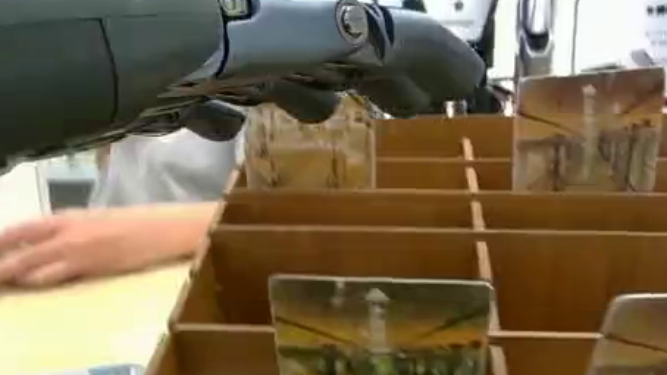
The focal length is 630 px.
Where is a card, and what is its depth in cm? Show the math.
Location: (588, 113)
Edge pixels: (516, 129), (660, 129)
Size in the image = 660 - 516 = 144 px
Physical size: about 5.3 cm
Depth = focal length * physical size / size in the image = 630 * 5.3 / 144 = 23.2 cm
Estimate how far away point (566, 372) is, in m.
0.18
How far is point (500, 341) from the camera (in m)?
0.18
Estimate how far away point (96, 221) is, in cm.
56.1
